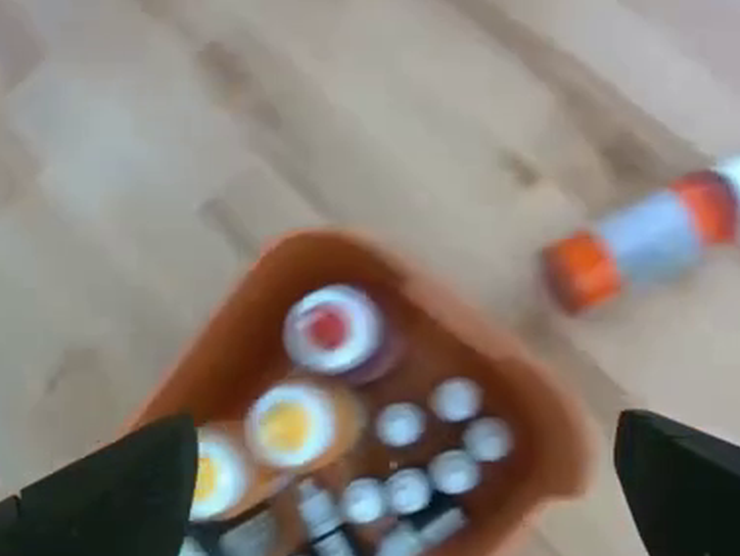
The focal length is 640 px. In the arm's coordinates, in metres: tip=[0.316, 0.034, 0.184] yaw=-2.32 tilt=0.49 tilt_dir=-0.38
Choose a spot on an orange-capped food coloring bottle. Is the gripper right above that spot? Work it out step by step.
Orange-capped food coloring bottle: pixel (647, 241)
Going straight down, the gripper lands at: (463, 420)
Gap right in the picture ≈ 0.076 m
Gap up in the picture ≈ 0.074 m
Picture right, in the arm's axes = (cos(yaw), sin(yaw)) = (cos(-2.32), sin(-2.32)) = (-0.681, -0.732)
Picture up, in the arm's axes = (-sin(yaw), cos(yaw)) = (0.732, -0.681)
Move = gap right × picture right + gap up × picture up = 0.076 × (-0.681, -0.732) + 0.074 × (0.732, -0.681) = (0.002, -0.106) m
Target = tip + move = (0.316, 0.034) + (0.002, -0.106) = (0.318, -0.072) m
Length of the move = √(0.002² + (-0.106)²) = 0.106 m
Lined up (within 0.02 m)? 0.106 ≥ 0.02, so no
